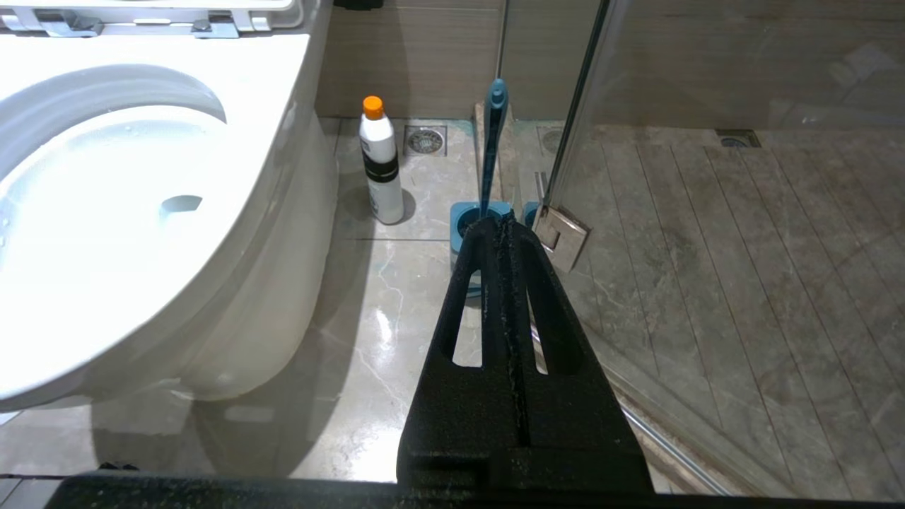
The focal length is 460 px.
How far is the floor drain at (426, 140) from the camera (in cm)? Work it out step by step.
True span ≈ 9.3 cm
Endpoints: (405, 140), (444, 141)
Span in pixels = √((444 - 405)² + (141 - 140)²) = 39 px
Distance = focal length · true span / span in pixels = 460 · 9.3 / 39 = 109.7 cm
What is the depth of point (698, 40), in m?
0.327
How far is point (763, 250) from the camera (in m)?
0.401
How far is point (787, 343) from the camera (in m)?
0.451
